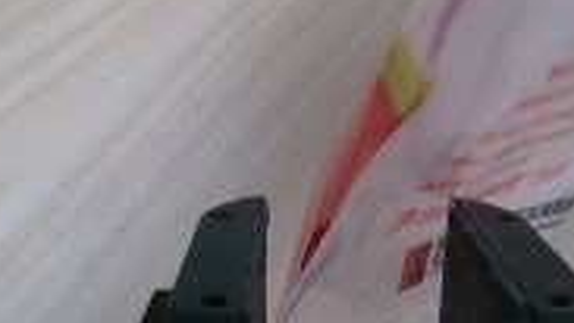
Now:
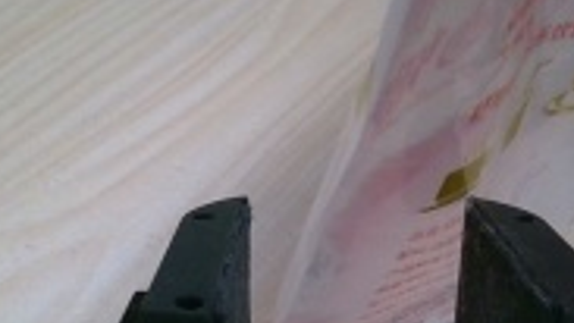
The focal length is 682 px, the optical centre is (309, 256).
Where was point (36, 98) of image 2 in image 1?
out of view
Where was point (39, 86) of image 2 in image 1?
out of view
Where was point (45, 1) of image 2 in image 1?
out of view
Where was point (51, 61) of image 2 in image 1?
out of view
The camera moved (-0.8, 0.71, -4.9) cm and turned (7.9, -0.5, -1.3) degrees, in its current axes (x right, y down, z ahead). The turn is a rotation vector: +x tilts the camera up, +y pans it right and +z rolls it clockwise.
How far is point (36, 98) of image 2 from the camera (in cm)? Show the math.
Same point in image 1: out of view, so can't triangulate
Depth by eye ≈ 24.3 cm
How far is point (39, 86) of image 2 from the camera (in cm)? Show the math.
Same point in image 1: out of view, so can't triangulate
Depth by eye ≈ 24.7 cm
